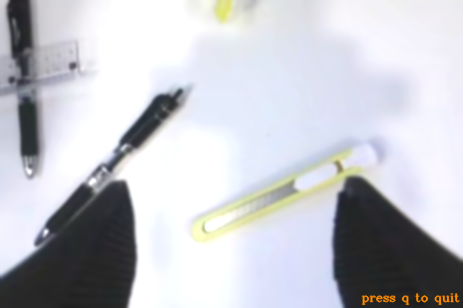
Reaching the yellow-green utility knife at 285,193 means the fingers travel 4 cm right, 12 cm down and 16 cm forward.
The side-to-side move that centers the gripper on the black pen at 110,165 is 8 cm left.
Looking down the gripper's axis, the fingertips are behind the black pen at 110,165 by 20 cm.
